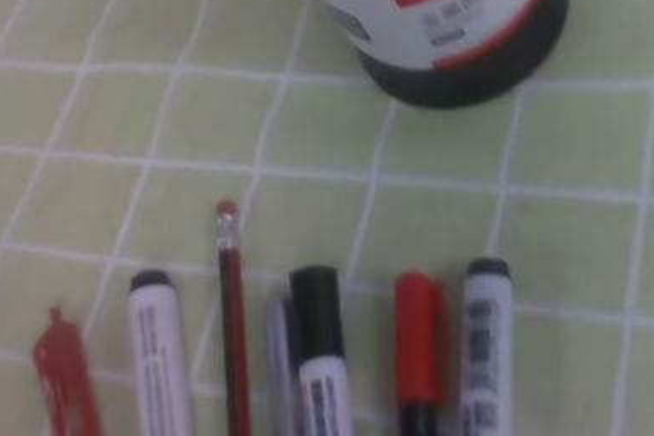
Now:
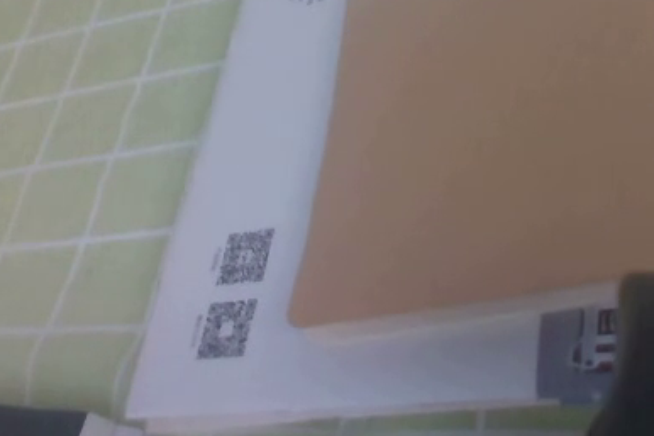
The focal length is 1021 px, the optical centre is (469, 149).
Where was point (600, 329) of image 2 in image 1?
out of view
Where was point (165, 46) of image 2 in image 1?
out of view
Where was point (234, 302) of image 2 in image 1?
out of view
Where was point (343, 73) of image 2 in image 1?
out of view
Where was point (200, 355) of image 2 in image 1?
out of view
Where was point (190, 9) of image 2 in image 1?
out of view
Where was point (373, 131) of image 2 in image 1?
out of view
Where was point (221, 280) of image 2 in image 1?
out of view
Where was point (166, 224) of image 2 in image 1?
out of view
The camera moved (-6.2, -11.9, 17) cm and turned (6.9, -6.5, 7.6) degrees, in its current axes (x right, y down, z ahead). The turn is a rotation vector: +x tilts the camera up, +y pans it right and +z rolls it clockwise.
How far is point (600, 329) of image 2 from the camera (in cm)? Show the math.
Same point in image 1: out of view, so can't triangulate
Estimated depth ≈ 27.0 cm
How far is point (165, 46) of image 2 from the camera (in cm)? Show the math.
Same point in image 1: out of view, so can't triangulate
Estimated depth ≈ 46.4 cm
